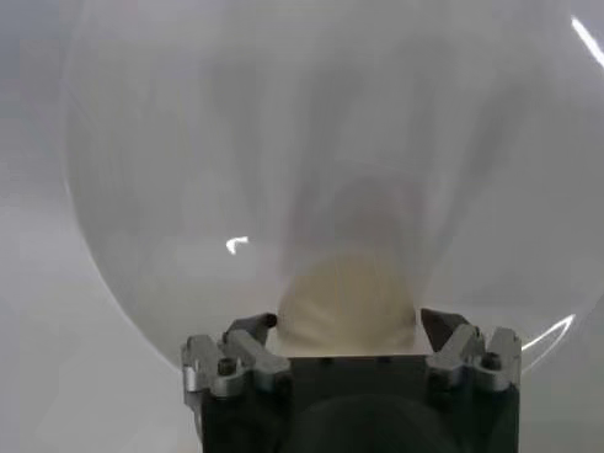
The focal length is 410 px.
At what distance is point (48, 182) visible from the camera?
0.25 m

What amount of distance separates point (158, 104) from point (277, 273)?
0.12 meters

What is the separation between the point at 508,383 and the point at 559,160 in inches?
5.78

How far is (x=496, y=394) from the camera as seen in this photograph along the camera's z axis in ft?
0.47

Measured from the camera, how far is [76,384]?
26.2 centimetres

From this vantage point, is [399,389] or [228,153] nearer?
[399,389]

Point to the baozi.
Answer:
(347, 305)

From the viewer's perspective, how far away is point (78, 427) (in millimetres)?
265

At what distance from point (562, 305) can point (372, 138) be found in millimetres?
159

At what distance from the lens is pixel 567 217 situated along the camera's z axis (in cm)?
23.0

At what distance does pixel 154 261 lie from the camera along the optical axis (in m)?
0.24

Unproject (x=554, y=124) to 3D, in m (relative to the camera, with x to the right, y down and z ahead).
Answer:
(0.147, -0.059, 0.223)

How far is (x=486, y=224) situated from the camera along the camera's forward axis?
237 mm

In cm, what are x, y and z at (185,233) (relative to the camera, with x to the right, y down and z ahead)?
(-6.7, 0.4, 24.0)

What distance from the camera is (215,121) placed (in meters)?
0.23

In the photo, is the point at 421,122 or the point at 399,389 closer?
the point at 399,389

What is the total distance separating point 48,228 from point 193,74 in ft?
0.41
